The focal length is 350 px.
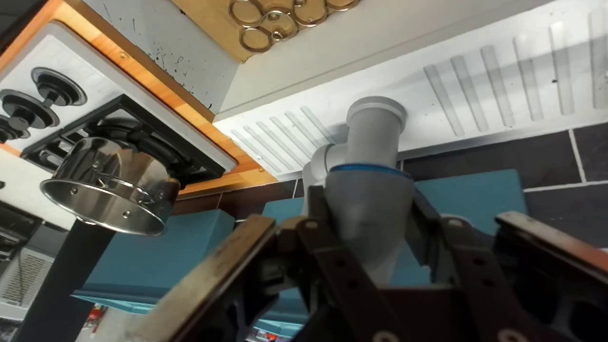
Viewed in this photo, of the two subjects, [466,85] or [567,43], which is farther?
[466,85]

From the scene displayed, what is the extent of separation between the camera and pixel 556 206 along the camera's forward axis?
248 millimetres

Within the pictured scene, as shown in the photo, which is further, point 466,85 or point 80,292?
point 80,292

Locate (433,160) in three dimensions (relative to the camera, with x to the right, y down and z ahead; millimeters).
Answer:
(122, -11, 329)

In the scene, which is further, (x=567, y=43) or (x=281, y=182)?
(x=281, y=182)

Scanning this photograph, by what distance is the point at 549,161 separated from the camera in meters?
0.267

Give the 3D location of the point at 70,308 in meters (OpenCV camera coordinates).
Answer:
(-0.318, 0.185, 0.473)

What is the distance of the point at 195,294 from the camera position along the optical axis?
0.091m

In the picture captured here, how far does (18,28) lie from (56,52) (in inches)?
2.11

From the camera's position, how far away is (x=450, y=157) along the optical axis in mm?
320

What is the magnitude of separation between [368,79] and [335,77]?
0.027 metres

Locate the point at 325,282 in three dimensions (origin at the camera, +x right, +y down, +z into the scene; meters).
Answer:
(0.005, 0.029, 0.091)

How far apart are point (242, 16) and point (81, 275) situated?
414 mm

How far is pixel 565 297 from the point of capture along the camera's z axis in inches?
4.00

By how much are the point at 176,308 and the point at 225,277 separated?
15 mm

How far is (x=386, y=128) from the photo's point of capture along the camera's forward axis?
0.274 metres

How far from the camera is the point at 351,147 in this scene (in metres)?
0.272

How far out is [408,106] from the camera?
11.27 inches

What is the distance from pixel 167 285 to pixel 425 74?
335mm

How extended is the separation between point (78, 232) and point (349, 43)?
1.538 ft

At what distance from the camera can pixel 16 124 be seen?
36.9 centimetres

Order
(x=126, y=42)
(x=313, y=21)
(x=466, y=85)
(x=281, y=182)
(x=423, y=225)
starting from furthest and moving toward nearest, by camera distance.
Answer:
(x=281, y=182)
(x=313, y=21)
(x=126, y=42)
(x=466, y=85)
(x=423, y=225)

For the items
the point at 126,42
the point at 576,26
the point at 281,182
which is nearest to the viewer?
the point at 576,26
